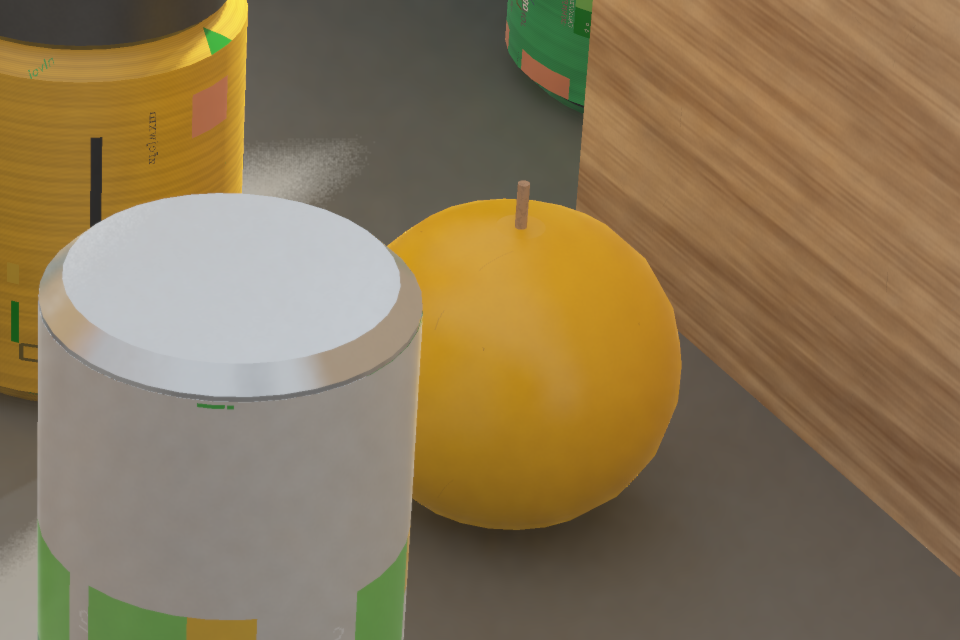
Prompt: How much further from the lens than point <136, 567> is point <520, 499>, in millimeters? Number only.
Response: 135

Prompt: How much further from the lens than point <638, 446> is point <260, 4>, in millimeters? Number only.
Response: 229

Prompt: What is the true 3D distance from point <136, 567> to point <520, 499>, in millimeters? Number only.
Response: 151

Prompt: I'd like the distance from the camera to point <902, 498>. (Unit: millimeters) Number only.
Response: 845

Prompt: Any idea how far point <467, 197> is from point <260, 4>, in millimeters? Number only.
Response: 113

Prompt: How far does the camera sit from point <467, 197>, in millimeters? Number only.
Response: 961

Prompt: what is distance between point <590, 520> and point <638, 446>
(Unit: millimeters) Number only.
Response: 33

